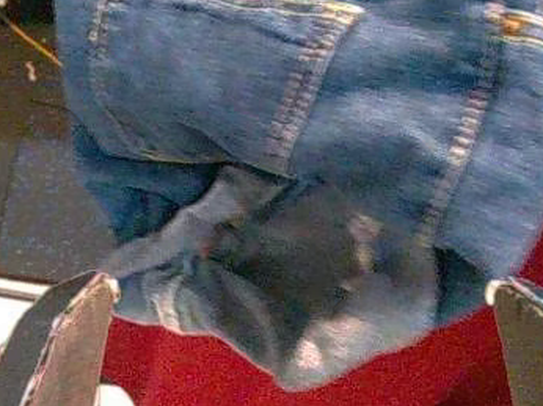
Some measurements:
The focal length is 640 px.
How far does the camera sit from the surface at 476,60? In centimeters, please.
Roughly 21.7 centimeters
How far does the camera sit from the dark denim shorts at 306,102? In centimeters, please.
Roughly 24.0 centimeters
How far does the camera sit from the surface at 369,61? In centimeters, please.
Roughly 23.1 centimeters
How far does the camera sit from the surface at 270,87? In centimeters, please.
Roughly 24.8 centimeters
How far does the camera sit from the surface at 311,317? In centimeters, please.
Roughly 29.9 centimeters
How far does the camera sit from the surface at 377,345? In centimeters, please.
Roughly 27.5 centimeters
